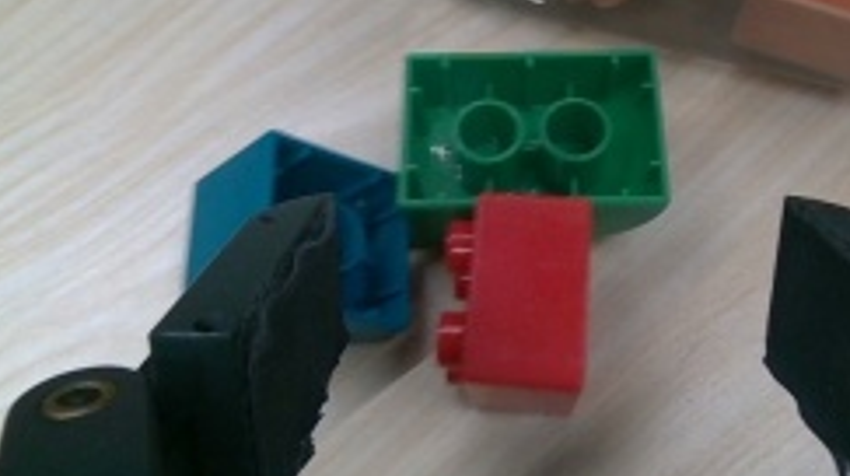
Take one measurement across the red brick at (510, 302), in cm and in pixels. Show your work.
Physical span ≈ 2.0 cm
Endpoints: (461, 300), (590, 307)
Span in pixels = sqrt((590 - 461)^2 + (307 - 300)^2) = 129 px
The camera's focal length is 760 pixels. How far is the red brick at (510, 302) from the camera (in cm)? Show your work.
Depth = focal length * physical span / span in pixels = 760 * 2.0 / 129 = 11.8 cm
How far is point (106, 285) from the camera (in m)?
0.16
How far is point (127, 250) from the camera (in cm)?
16.1
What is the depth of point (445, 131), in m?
0.15
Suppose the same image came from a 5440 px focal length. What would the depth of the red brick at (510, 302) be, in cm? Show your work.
Depth = focal length * physical span / span in pixels = 5440 * 2.0 / 129 = 84.3 cm
